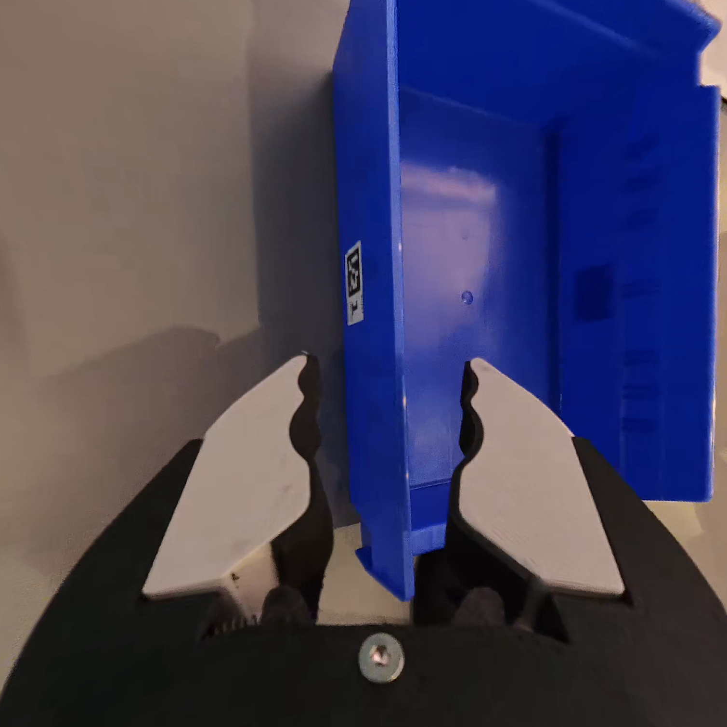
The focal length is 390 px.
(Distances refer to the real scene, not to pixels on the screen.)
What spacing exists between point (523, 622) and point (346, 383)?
0.572 ft

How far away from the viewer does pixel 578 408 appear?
0.29 metres

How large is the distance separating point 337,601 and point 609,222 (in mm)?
318

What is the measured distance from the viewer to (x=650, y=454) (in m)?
0.24

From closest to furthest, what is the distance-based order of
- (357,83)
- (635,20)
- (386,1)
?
1. (386,1)
2. (357,83)
3. (635,20)

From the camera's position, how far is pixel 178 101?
216 millimetres

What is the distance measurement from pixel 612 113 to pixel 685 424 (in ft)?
0.71

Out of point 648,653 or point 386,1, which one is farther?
point 386,1

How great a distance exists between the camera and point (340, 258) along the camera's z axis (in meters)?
0.24

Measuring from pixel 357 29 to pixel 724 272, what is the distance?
0.45m

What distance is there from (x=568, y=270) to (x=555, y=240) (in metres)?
0.03

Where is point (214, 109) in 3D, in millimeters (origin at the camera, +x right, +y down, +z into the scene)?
(-77, -133, 222)

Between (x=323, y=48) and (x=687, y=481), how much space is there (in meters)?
0.34

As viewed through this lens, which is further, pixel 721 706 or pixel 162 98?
pixel 162 98

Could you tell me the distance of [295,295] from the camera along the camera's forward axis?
23.4 centimetres

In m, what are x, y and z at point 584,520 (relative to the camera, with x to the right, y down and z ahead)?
(0.042, 0.029, 0.067)

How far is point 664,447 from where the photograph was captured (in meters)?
0.23

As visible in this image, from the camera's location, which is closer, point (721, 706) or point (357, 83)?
point (721, 706)

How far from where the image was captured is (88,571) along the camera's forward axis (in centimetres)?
6.6

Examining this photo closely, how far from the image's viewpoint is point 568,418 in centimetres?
29.7

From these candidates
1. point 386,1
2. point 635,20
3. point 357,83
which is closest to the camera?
point 386,1

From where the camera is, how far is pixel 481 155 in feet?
0.92

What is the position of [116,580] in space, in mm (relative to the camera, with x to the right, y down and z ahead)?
(-39, 35, 64)
